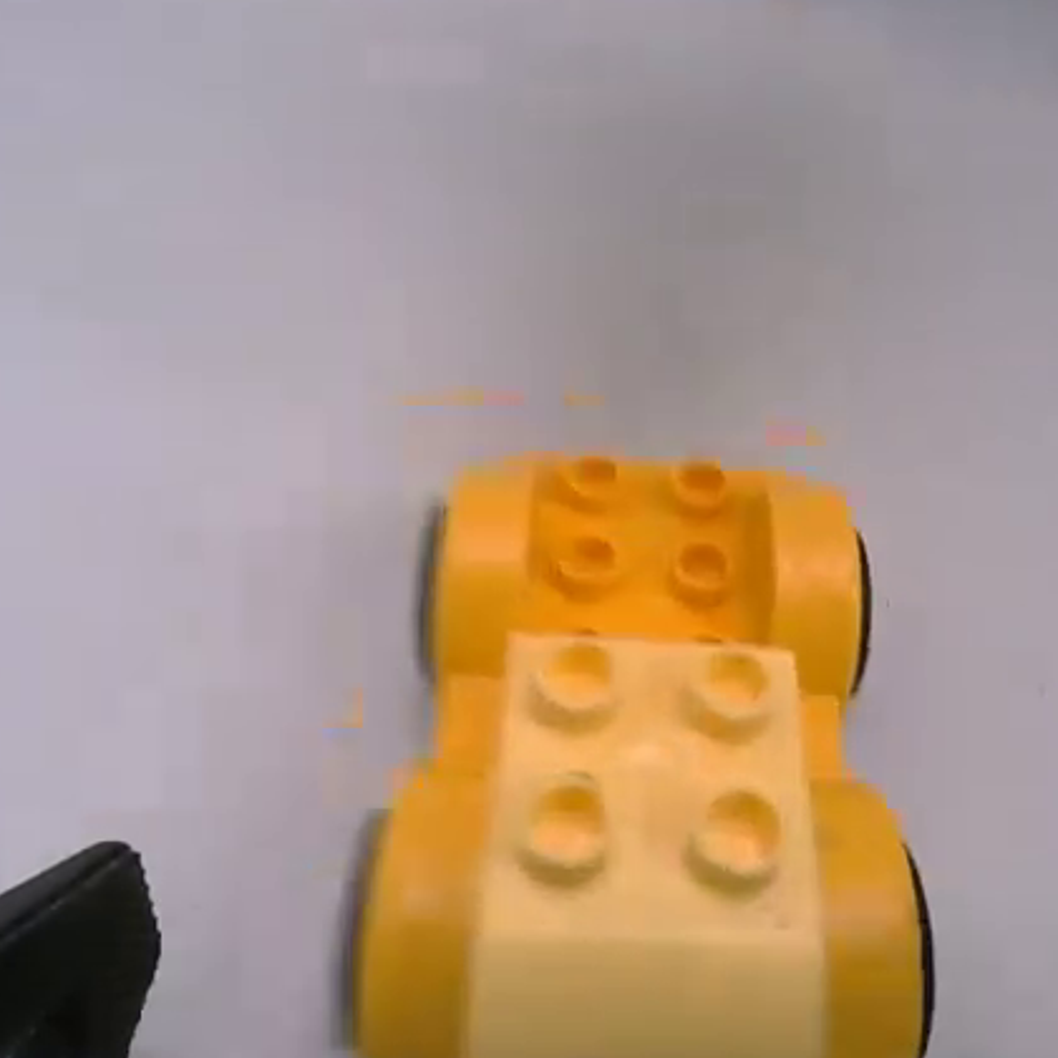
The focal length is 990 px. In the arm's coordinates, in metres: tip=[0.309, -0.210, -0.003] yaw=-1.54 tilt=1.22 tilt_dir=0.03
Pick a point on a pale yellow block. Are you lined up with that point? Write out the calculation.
Pale yellow block: at (651, 1003)
Spot straight below the gripper: (631, 892)
Error right in the image ≈ 0.002 m
Error up in the image ≈ -0.010 m
Image right, in the arm's axes = (cos(yaw), sin(yaw)) = (cos(-1.54), sin(-1.54)) = (0.031, -1.000)
Image up, in the arm's axes = (-sin(yaw), cos(yaw)) = (1.000, 0.031)
Move = error right * image right + error up * image up = 0.002 * (0.031, -1.000) + (-0.010) * (1.000, 0.031) = (-0.010, -0.002) m
New position = tip + move = (0.309, -0.210) + (-0.010, -0.002) = (0.299, -0.212) m
Length of the move = sqrt((-0.010)^2 + (-0.002)^2) = 0.010 m
Lined up (within 0.02 m)? 0.010 < 0.02, so yes
